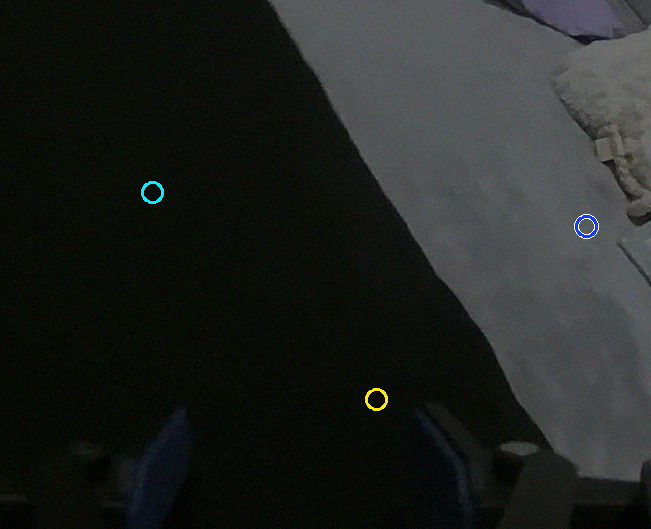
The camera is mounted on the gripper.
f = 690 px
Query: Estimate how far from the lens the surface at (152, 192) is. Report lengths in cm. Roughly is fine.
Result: 22
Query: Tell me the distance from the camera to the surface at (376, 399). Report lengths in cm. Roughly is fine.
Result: 21
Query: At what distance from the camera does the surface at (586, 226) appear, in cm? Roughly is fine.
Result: 35
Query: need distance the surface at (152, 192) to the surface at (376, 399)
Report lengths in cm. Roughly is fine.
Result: 10
